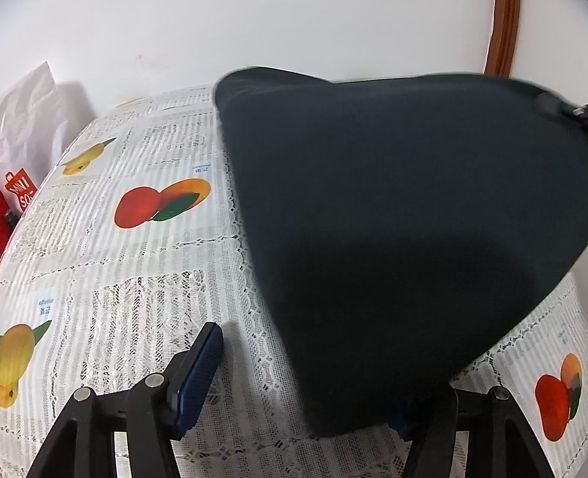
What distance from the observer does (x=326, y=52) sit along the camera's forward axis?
0.44 metres

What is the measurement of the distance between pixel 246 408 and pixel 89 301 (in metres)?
0.11

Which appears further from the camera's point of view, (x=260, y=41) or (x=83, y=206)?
(x=260, y=41)

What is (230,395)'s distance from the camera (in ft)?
0.31

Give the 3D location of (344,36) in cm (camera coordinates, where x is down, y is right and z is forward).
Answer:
(-42.4, 10.5, 42.0)

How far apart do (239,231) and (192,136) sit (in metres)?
0.17

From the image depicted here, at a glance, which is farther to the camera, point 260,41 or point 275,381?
point 260,41

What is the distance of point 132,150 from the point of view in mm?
245

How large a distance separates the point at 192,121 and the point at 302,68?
295 mm

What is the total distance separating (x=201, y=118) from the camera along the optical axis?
299mm

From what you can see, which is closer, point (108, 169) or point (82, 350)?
point (82, 350)

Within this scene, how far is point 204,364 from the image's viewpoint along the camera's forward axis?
8.5 cm

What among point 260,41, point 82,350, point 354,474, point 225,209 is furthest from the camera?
point 260,41

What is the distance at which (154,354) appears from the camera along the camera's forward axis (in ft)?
0.34

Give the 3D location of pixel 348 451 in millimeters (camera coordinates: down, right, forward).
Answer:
(86, 23, 80)

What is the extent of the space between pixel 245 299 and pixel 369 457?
0.316 feet

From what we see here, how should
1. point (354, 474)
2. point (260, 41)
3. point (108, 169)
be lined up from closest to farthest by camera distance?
point (354, 474) < point (108, 169) < point (260, 41)

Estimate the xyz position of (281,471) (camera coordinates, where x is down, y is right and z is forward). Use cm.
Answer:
(9.0, -0.5, 7.3)

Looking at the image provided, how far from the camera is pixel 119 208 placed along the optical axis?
17.9cm

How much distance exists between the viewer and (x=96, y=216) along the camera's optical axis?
6.74 inches

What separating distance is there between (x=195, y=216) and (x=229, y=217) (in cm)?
2.5

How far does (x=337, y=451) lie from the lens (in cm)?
8.0

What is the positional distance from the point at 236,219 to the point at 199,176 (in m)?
0.07
